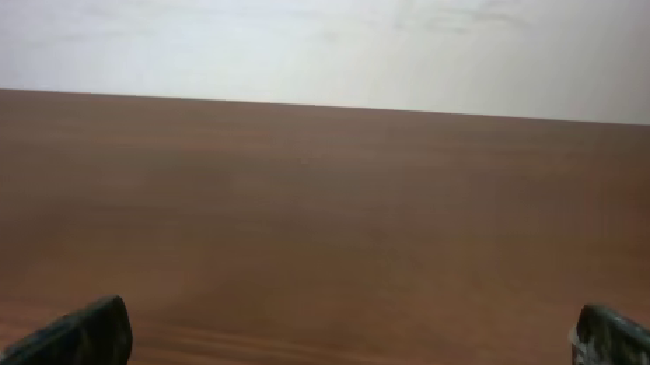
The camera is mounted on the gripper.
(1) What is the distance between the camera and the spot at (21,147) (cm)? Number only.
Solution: 53.6
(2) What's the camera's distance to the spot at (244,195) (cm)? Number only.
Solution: 44.9
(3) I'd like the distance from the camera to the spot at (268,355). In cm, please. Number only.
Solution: 29.3
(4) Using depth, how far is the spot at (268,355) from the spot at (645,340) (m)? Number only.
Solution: 0.252
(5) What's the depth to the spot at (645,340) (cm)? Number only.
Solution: 7.2
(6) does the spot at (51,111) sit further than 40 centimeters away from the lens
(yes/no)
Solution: yes
